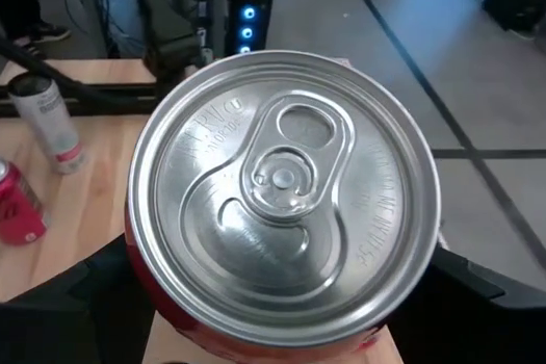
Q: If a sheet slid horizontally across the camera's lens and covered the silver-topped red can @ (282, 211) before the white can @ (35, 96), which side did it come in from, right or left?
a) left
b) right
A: b
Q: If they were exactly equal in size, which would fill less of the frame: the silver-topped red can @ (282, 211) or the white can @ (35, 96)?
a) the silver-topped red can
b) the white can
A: b
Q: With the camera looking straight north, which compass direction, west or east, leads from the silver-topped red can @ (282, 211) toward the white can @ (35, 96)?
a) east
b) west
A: b
